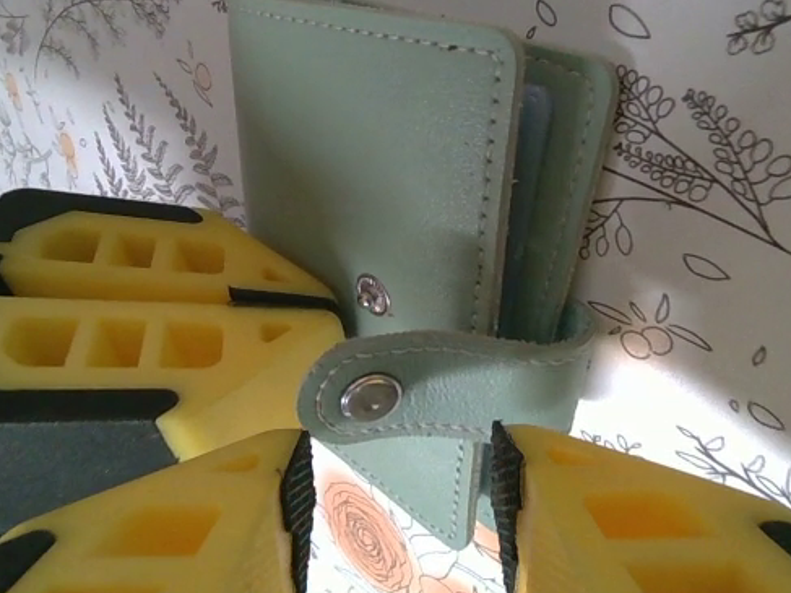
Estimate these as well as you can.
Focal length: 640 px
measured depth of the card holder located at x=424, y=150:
3.9 in
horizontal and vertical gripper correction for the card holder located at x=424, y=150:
0.1 in to the right / 1.5 in up
